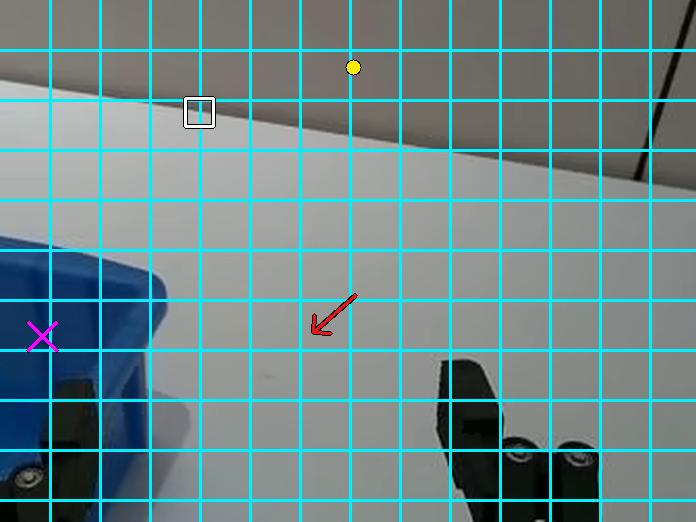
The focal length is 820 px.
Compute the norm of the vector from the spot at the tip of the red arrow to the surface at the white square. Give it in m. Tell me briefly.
They're about 0.213 meters apart.
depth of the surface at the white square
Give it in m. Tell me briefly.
It's about 0.531 meters away.
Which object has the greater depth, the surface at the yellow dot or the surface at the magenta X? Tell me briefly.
The surface at the yellow dot, I'd say.
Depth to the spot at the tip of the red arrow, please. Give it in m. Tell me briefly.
It's about 0.384 meters away.
